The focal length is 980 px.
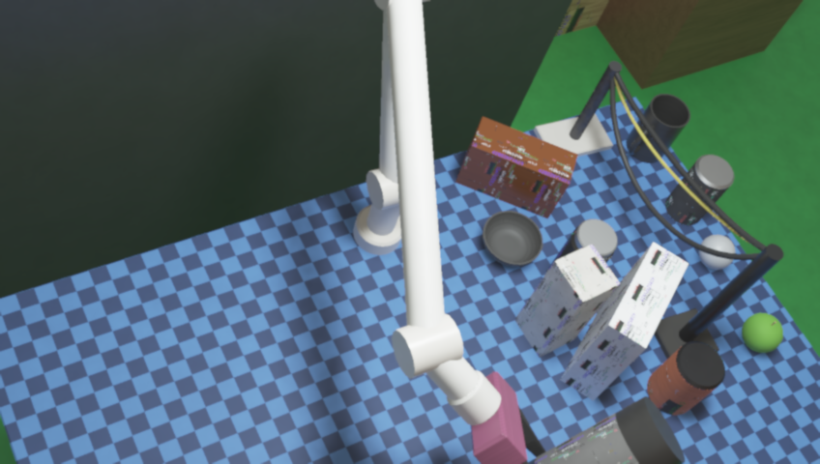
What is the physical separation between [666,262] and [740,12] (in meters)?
1.84

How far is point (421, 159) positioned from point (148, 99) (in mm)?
582

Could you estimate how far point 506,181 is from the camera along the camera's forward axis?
154.9cm

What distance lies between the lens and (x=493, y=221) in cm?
154.7

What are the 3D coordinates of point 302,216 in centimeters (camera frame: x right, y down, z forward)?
(-16.5, -2.4, 150.3)

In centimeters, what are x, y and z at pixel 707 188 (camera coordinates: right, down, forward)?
(46.8, -6.9, 155.0)

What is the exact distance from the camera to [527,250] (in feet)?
5.07

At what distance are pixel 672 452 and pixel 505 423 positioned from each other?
198mm

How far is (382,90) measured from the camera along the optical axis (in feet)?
4.22

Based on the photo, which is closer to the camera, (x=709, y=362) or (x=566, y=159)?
(x=709, y=362)

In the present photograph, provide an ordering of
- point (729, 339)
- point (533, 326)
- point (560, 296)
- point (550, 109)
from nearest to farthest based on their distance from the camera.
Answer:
1. point (560, 296)
2. point (533, 326)
3. point (729, 339)
4. point (550, 109)

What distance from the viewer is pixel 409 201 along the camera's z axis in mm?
1123

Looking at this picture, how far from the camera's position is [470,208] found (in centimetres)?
157.4

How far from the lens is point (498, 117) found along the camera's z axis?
2140 millimetres

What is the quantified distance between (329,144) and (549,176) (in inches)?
21.41

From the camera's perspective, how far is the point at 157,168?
1.69 meters

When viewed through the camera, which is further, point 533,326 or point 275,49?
point 275,49
